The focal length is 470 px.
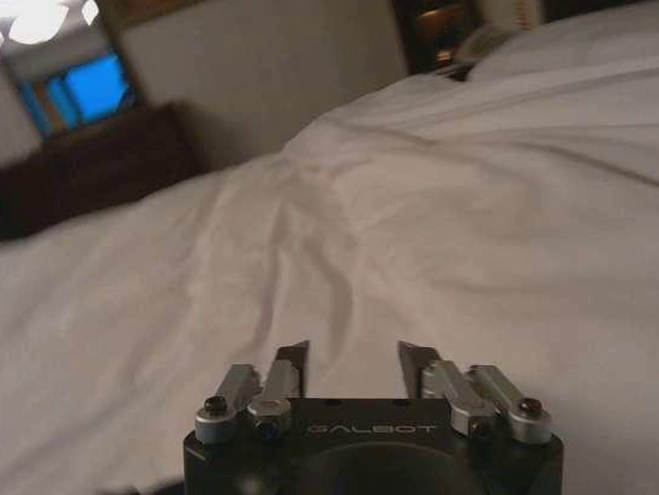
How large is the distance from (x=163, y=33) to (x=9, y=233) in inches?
62.88

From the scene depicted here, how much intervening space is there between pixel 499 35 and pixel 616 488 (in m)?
1.97

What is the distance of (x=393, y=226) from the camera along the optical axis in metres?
0.45

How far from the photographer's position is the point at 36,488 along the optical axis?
1.255 ft

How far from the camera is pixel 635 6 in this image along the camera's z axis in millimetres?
1228

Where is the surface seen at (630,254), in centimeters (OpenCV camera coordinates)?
(16.3, 0.4, 25.1)

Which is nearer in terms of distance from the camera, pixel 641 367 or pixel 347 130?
pixel 641 367

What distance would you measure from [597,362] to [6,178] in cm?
320.3

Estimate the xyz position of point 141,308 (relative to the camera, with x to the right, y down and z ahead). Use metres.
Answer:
(-0.254, 0.082, 0.633)

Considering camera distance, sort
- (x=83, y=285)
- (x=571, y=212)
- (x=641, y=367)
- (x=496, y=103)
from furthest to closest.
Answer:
(x=83, y=285), (x=496, y=103), (x=571, y=212), (x=641, y=367)

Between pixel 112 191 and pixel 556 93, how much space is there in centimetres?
277.8

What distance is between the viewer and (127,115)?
106.52 inches

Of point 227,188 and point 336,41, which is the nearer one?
point 227,188

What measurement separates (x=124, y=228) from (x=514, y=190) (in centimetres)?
96.5

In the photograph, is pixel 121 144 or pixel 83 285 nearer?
pixel 83 285

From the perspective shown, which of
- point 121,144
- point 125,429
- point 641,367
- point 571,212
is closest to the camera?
point 641,367

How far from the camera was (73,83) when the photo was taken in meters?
3.01

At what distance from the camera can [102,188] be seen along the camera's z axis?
280.3cm

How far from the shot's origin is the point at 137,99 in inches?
122.52

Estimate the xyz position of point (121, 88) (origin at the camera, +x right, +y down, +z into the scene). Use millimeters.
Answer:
(-1354, -1039, 3066)

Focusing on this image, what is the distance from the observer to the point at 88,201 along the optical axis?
2813 mm

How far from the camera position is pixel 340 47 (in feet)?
10.71

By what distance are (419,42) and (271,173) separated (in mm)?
2532
